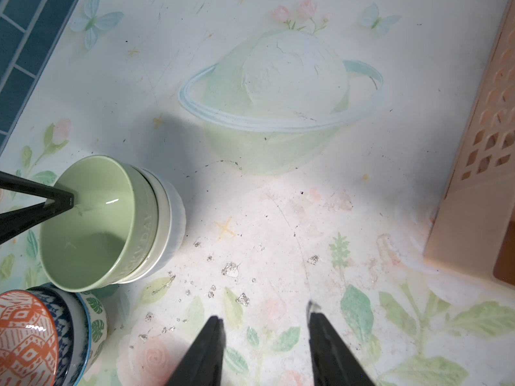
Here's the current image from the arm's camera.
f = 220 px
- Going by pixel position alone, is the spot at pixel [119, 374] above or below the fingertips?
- The spot at pixel [119, 374] appears below the fingertips in the image.
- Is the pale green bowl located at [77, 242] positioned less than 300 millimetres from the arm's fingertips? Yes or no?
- yes
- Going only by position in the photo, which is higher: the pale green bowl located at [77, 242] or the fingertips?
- The pale green bowl located at [77, 242] is higher in the photo.
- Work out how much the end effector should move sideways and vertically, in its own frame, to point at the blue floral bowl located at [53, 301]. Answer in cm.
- Go 22 centimetres to the left and 11 centimetres down.
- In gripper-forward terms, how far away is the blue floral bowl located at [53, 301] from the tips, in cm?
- 10 centimetres more.
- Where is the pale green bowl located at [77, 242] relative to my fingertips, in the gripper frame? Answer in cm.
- In the end effector's own frame, reaching the pale green bowl located at [77, 242] takes a move of 19 centimetres to the left, 5 centimetres down and 12 centimetres forward.
